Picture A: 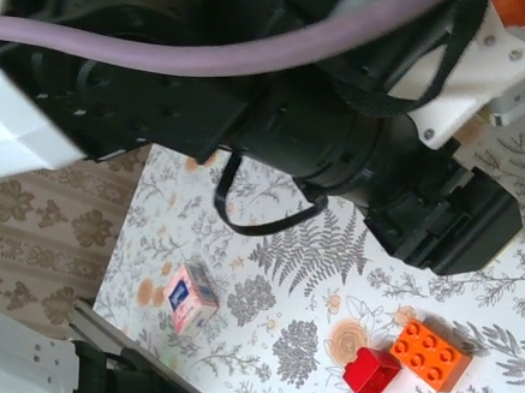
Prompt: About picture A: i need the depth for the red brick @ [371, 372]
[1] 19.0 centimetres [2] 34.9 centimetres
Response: 2

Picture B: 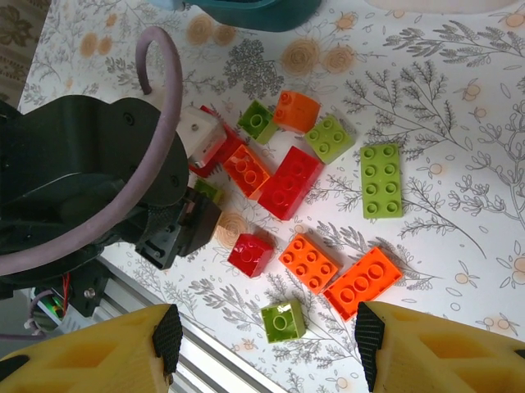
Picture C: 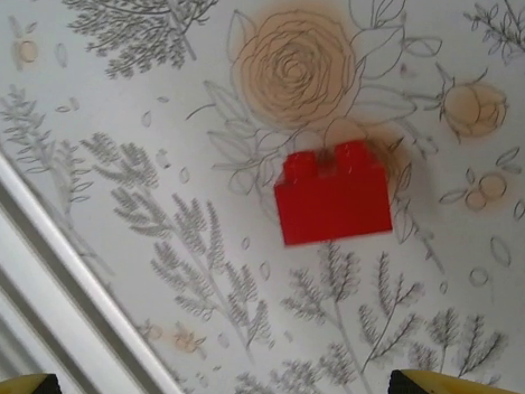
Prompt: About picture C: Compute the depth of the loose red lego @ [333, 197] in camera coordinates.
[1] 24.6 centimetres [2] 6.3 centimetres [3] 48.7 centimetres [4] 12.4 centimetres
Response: 4

